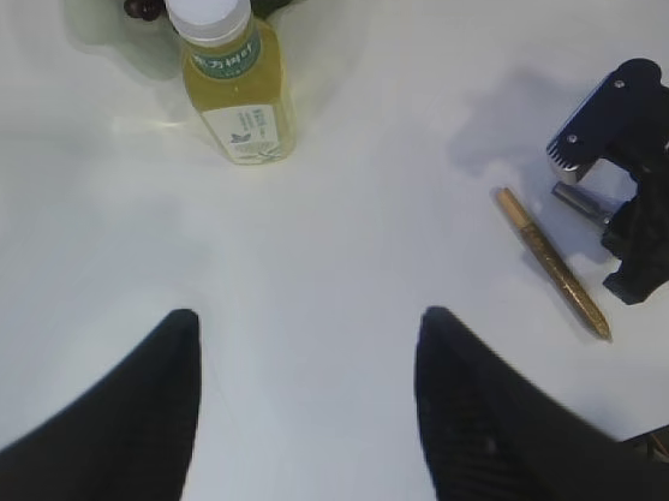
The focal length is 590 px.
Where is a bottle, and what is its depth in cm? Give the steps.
Location: (233, 71)
Edges: (182, 70), (278, 48)
Apparent size = sqrt((278 - 182)^2 + (70 - 48)^2) = 98 px
Real size ≈ 5.8 cm
Distance from the camera = focal length * real size / apparent size = 590 * 5.8 / 98 = 34.9 cm
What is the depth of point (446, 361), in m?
0.099
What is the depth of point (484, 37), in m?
0.489
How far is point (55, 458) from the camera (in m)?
0.069
